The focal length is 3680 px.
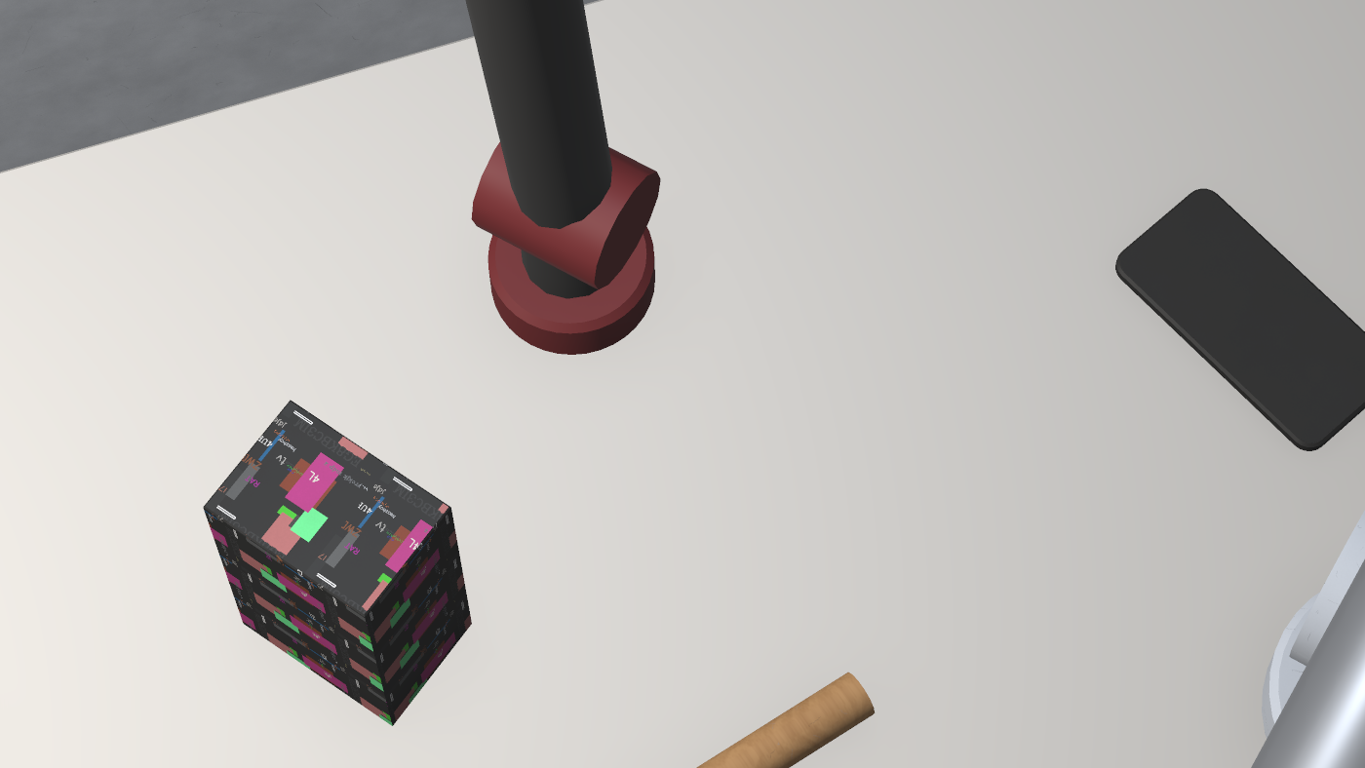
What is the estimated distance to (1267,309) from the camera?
192.8 centimetres

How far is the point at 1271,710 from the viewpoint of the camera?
1.817 m

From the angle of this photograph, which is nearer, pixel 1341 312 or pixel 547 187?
pixel 547 187

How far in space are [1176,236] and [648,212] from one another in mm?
288

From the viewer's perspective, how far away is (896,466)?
190.3cm

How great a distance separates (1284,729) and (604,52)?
2.249 ft

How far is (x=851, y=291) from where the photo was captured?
1943 mm

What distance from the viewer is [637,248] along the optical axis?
75.42 inches

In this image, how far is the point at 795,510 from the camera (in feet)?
6.215

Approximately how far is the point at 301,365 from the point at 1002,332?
368 mm

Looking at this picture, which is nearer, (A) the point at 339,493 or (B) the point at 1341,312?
(A) the point at 339,493

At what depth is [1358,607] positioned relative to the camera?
1.466 metres

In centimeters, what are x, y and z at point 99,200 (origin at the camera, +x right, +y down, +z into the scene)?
(-31.1, -9.8, 196.8)

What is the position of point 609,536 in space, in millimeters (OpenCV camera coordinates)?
(-37, 78, 1889)

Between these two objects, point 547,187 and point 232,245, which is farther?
point 232,245

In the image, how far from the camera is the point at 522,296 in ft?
6.250

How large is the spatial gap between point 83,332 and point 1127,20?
1.927 ft
